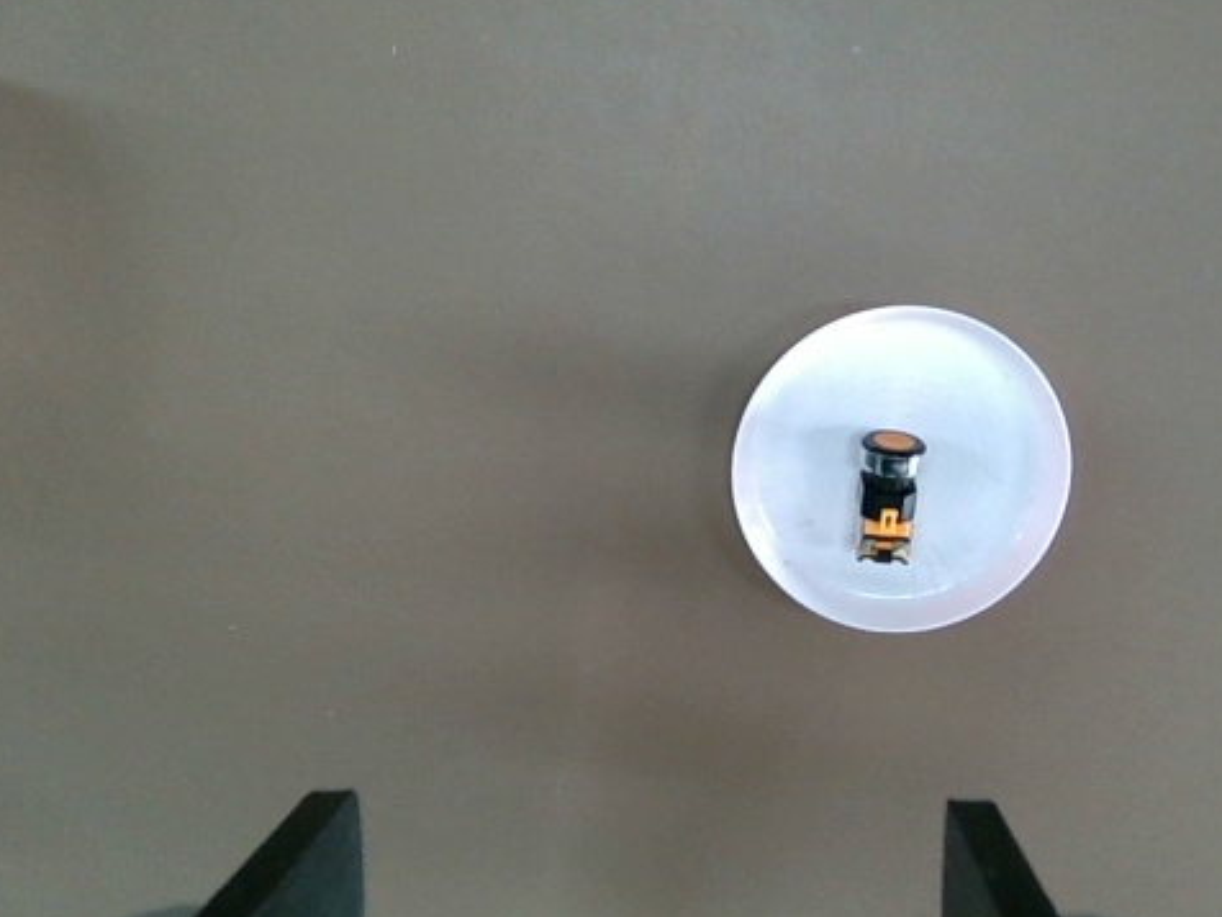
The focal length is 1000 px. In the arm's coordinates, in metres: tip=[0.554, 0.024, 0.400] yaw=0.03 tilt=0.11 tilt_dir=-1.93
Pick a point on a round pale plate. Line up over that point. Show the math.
Round pale plate: at (935, 373)
Going straight down, the gripper lands at: (731, 411)
Gap right in the picture ≈ 0.112 m
Gap up in the picture ≈ 0.022 m
Picture right, in the arm's axes = (cos(yaw), sin(yaw)) = (cos(0.03), sin(0.03)) = (1.000, 0.030)
Picture up, in the arm's axes = (-sin(yaw), cos(yaw)) = (-0.030, 1.000)
Move = gap right · picture right + gap up · picture up = 0.112 · (1.000, 0.030) + 0.022 · (-0.030, 1.000) = (0.111, 0.025) m
Goal = tip + move = (0.554, 0.024) + (0.111, 0.025) = (0.665, 0.049) m
Length of the move = √(0.111² + 0.025²) = 0.114 m
Lined up before moving (within 0.02 m)? 0.114 ≥ 0.02, so no
